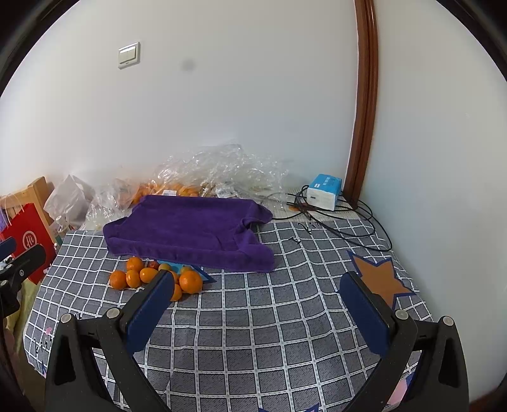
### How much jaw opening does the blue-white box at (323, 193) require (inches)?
3.6 inches.

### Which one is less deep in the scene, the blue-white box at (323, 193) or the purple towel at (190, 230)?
The purple towel.

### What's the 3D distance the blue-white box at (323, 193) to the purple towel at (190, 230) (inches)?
14.7 inches.

